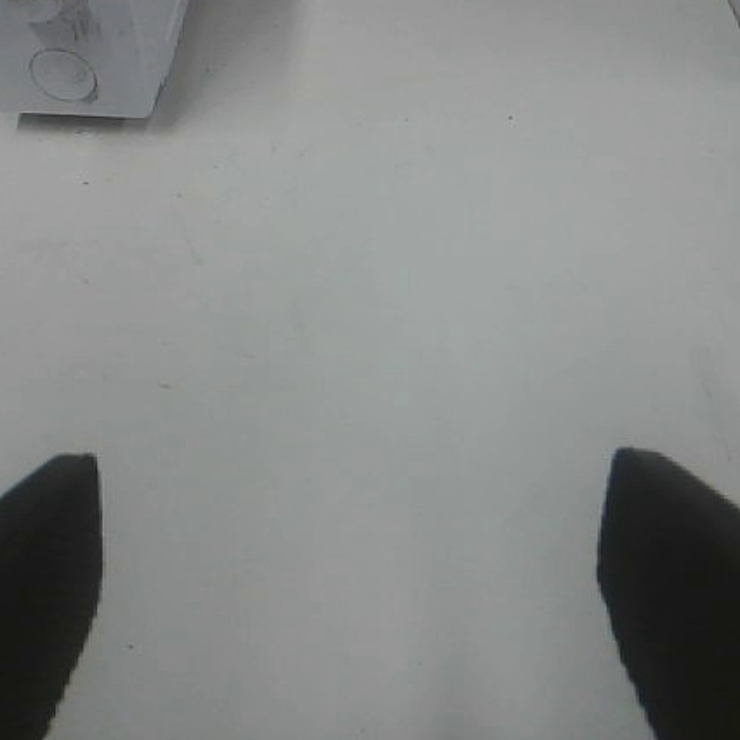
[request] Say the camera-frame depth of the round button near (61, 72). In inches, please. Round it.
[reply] Roughly 19 in.
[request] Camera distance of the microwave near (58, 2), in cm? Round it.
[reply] It's 44 cm away.
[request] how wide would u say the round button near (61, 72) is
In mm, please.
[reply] About 36 mm across.
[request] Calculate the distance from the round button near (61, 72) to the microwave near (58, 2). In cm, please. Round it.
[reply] roughly 6 cm
